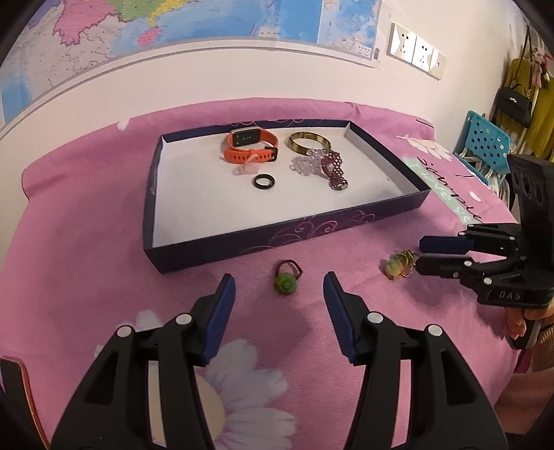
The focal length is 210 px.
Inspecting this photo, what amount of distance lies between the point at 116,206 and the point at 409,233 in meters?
0.32

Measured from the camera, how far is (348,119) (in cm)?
38.5

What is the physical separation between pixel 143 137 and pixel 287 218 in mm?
267

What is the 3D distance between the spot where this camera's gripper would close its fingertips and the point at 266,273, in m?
0.03

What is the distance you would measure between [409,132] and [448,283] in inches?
18.85

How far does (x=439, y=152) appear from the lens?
0.40 metres

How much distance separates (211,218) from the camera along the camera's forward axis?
183 mm

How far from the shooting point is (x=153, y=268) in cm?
14.4

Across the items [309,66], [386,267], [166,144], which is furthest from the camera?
[309,66]

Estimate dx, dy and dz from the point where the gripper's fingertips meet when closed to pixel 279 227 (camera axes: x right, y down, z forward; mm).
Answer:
(1, -32, 20)

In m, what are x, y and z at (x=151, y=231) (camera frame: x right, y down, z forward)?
(-0.095, 0.005, 0.139)

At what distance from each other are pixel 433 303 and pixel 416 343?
11.9cm

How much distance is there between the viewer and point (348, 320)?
7.8 centimetres

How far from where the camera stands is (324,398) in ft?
0.32

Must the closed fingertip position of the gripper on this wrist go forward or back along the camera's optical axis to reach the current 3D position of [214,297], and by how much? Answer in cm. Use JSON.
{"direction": "back", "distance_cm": 3.8}

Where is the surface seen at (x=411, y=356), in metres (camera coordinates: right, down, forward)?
(0.053, 0.053, 0.061)

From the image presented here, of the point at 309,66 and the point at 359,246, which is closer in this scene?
the point at 359,246

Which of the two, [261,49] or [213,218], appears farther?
[261,49]

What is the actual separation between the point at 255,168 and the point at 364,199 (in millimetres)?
128

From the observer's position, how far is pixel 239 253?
0.520 feet

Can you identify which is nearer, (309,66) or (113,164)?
(113,164)

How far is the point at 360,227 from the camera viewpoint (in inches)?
7.77

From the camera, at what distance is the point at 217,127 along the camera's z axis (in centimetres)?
25.4

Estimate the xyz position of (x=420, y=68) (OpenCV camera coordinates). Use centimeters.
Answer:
(36.2, -39.8, 34.2)

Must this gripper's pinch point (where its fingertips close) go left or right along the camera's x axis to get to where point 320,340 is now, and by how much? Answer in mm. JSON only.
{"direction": "right", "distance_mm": 28}

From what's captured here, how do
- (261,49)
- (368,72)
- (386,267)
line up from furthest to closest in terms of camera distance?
1. (368,72)
2. (261,49)
3. (386,267)

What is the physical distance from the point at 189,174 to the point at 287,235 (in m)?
0.14
